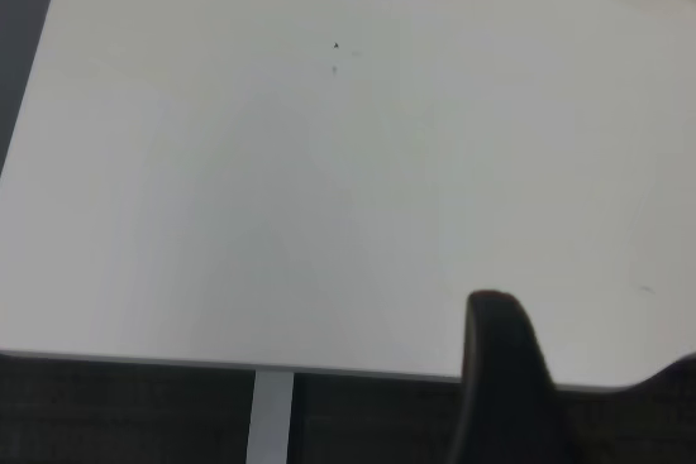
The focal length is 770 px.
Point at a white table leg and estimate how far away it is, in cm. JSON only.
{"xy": [268, 439], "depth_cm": 114.9}
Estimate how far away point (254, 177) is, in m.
0.517
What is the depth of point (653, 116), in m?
0.533
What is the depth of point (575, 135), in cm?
52.7
